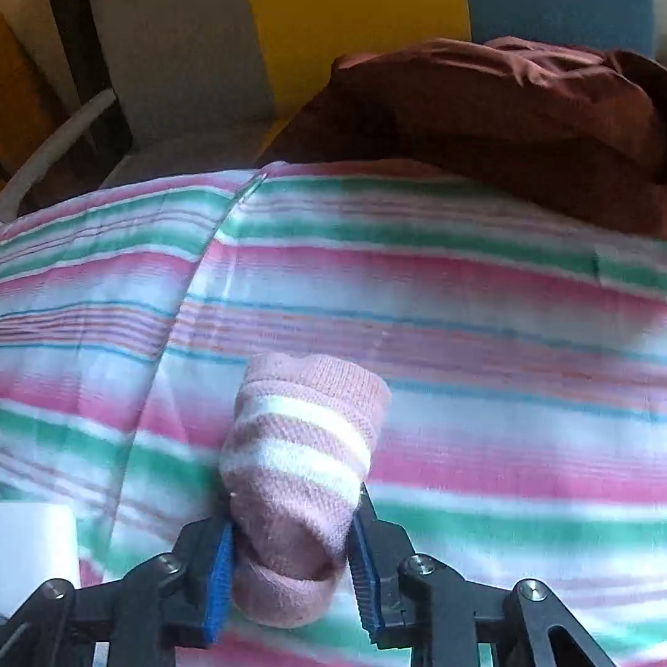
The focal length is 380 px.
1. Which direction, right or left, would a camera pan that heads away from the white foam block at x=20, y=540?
Right.
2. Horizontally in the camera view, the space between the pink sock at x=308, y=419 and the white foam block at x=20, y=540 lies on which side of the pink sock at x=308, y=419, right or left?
Left.
